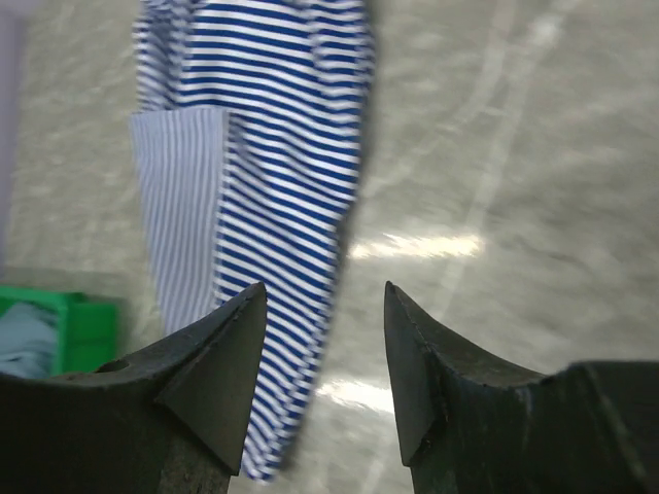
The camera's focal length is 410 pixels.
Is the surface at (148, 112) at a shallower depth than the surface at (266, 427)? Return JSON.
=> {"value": false}
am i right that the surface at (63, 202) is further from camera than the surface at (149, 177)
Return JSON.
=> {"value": true}
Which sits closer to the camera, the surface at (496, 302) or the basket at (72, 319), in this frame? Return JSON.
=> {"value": "surface at (496, 302)"}
